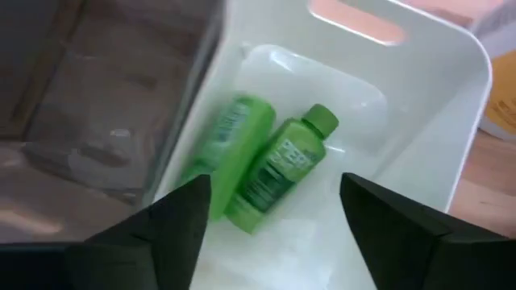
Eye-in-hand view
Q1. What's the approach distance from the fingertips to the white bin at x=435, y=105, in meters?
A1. 0.063 m or so.

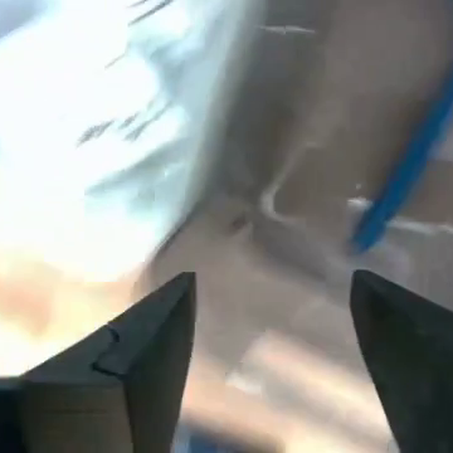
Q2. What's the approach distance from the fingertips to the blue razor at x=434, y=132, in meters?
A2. 0.076 m or so.

